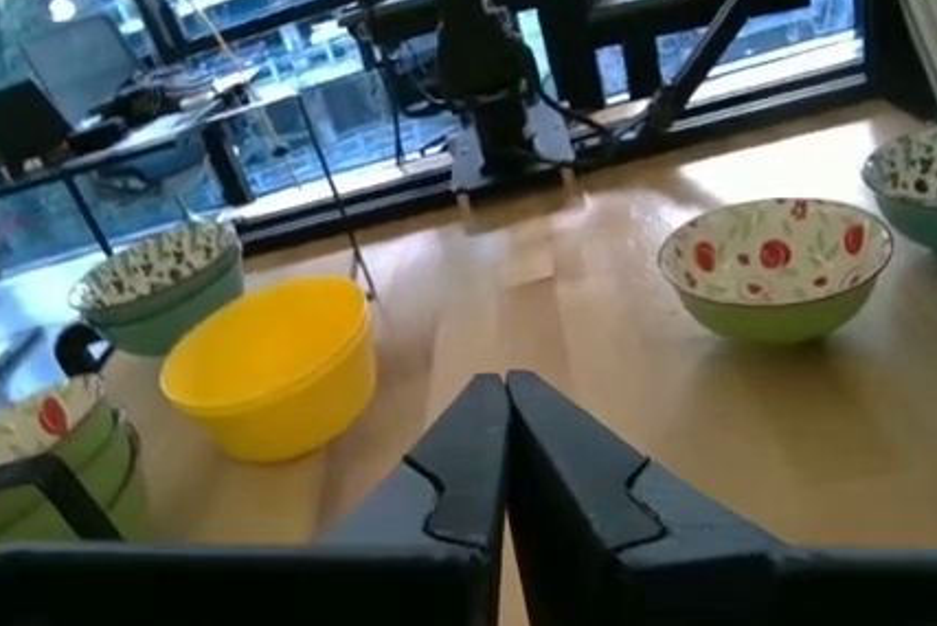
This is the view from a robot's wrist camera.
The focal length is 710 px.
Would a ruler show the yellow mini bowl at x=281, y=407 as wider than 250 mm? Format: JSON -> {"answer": false}
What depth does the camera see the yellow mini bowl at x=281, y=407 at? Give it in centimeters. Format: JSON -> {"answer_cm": 34.6}
